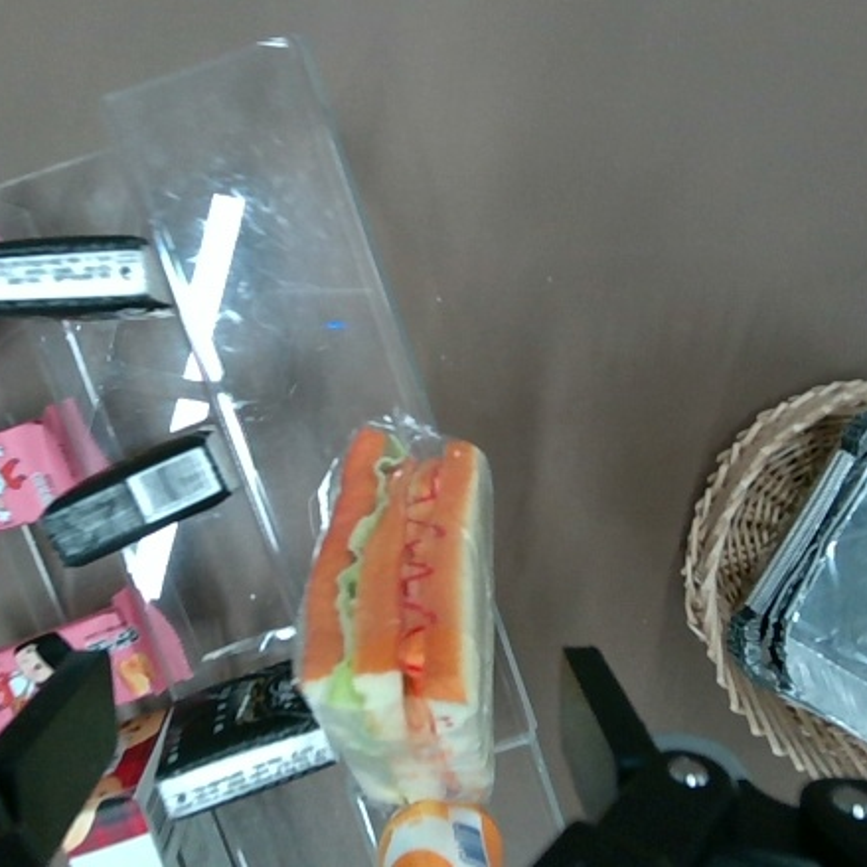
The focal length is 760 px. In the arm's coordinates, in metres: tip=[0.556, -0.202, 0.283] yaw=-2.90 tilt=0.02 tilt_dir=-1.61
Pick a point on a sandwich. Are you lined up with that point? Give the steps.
Sandwich: pixel (397, 601)
Where the gripper would land: (360, 539)
Offset right in the image ~ 0.011 m
Offset up in the image ~ -0.010 m
Image right, in the arm's axes = (cos(yaw), sin(yaw)) = (cos(-2.90), sin(-2.90)) = (-0.971, -0.239)
Image up, in the arm's axes = (-sin(yaw), cos(yaw)) = (0.239, -0.971)
Move = offset right * image right + offset up * image up = 0.011 * (-0.971, -0.239) + (-0.010) * (0.239, -0.971) = (-0.013, 0.007) m
Goal = tip + move = (0.556, -0.202) + (-0.013, 0.007) = (0.543, -0.195) m
Distance to move = sqrt((-0.013)**2 + 0.007**2) = 0.015 m
Lined up (within 0.02 m)? 0.015 < 0.02, so yes
